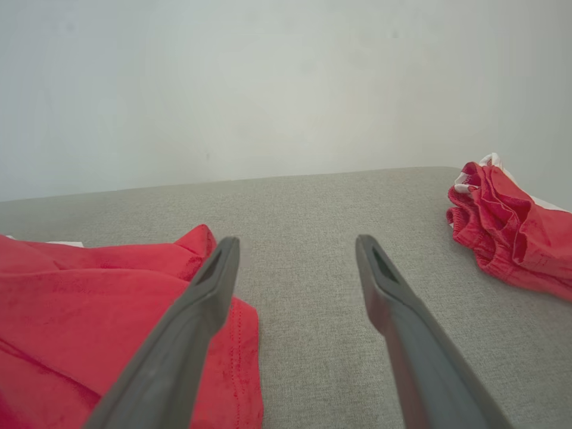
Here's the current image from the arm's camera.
how far away is the garment at (x=45, y=298) from the camera in this shot
I need it in cm. Leave out the unit. 19
For this image, determine the depth of pixel (x=213, y=297). I need it in cm. Leave out the unit. 8
Camera-to-pixel (x=62, y=408) range? I need it in cm. Leave out the unit. 15
Check which of pixel (x=236, y=105) and pixel (x=302, y=277) is farther from the camera. pixel (x=236, y=105)
How far is pixel (x=472, y=204) from where the picture was taken? I need it in cm. Leave out the unit. 28
Is pixel (x=210, y=237) nearer to the camera than pixel (x=302, y=98), or the other way round? pixel (x=210, y=237)
Judging from the image, how far is pixel (x=302, y=98) from the garment at (x=45, y=298)? I need it in cm. Leave out the unit. 51
